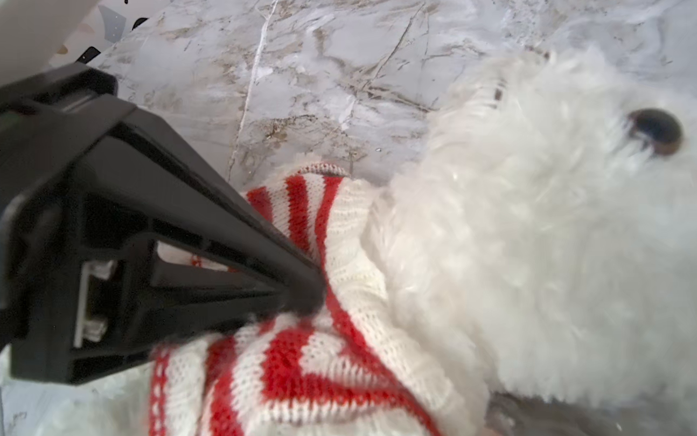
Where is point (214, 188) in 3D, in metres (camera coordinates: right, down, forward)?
(-0.041, -0.008, 0.111)

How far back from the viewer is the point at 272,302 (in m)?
0.120

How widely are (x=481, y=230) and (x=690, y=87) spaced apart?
194 mm

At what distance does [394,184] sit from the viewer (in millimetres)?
134

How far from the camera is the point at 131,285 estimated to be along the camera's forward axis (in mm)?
101

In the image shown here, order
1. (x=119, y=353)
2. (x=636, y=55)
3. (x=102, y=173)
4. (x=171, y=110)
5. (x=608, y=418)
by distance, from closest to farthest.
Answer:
(x=102, y=173) < (x=119, y=353) < (x=608, y=418) < (x=636, y=55) < (x=171, y=110)

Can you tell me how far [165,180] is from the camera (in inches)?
3.80

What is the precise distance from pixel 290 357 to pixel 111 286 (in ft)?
0.174

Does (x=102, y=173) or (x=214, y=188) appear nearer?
(x=102, y=173)

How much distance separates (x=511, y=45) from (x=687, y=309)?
0.219m

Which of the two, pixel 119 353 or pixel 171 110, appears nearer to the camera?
pixel 119 353

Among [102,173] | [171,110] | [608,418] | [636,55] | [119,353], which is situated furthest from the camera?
[171,110]

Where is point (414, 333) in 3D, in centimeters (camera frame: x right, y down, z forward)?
(1.9, 3.1, 10.4)

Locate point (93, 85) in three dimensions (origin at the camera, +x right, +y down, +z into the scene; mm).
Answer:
(-90, -44, 127)

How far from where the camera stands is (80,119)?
9.3 cm

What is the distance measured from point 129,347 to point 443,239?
9.8cm

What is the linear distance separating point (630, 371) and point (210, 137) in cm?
29.6

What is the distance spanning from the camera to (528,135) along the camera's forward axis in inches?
4.24

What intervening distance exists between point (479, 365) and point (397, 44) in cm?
26.0

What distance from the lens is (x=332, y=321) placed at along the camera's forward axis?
0.110 metres

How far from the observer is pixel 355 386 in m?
0.085

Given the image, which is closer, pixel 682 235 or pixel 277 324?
pixel 682 235

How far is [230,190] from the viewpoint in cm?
11.6
